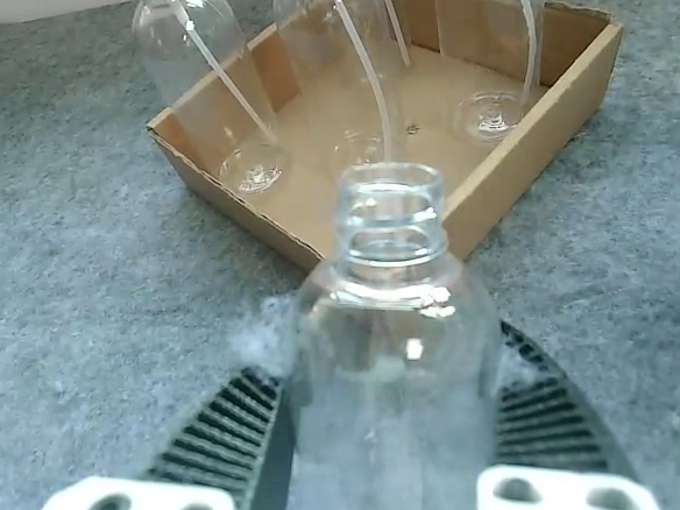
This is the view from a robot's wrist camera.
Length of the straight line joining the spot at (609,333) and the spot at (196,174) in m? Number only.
0.180
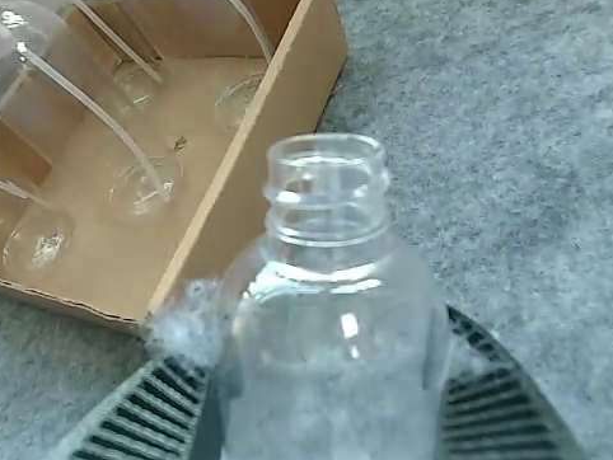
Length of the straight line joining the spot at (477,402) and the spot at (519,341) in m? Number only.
0.072
